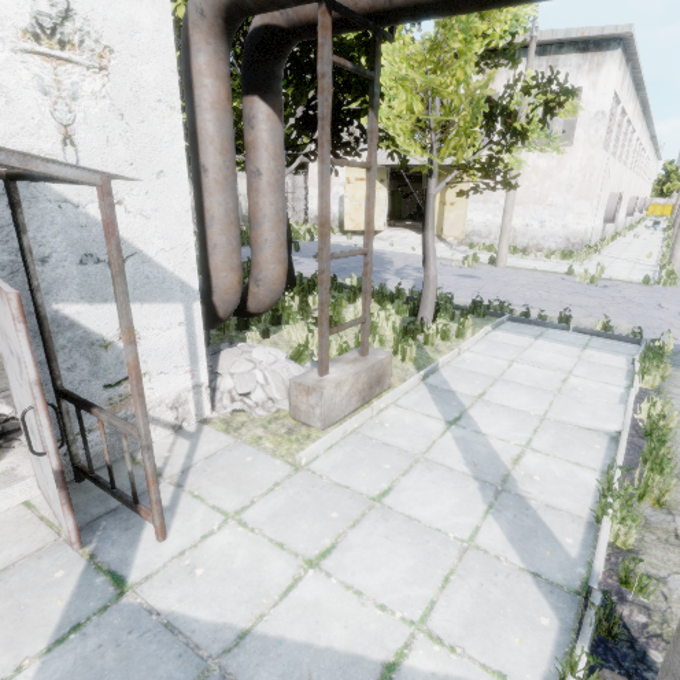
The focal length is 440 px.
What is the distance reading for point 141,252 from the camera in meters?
4.95

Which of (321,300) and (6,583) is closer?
(6,583)

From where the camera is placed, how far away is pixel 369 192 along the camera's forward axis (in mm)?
5953

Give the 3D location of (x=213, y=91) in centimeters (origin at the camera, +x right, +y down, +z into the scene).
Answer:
(-155, -309, 574)

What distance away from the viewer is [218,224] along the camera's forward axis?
6233 mm

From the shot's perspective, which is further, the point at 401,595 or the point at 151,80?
the point at 151,80

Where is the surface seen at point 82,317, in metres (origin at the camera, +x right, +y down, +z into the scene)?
(-2.53, -0.21, 4.60)

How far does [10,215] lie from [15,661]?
3375 millimetres

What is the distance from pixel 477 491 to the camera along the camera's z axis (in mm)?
4581

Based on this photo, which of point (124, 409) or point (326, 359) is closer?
point (124, 409)

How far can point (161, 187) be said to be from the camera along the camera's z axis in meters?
4.98

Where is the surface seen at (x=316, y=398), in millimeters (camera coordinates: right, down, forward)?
(-285, 761, 5677)

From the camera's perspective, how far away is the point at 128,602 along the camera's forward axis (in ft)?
11.1

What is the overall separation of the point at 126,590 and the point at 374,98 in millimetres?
5822

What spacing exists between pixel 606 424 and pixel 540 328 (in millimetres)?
4941

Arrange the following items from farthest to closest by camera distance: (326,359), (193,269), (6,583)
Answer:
(326,359) > (193,269) > (6,583)

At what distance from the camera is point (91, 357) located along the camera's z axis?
4744 millimetres

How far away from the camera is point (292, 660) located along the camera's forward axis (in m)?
2.93

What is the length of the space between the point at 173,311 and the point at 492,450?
13.9 ft

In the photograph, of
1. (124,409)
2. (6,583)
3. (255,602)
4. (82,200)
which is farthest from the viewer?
(124,409)

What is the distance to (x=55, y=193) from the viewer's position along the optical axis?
4215 millimetres

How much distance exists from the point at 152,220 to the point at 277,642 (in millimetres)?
4219

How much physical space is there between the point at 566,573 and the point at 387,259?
1740 centimetres
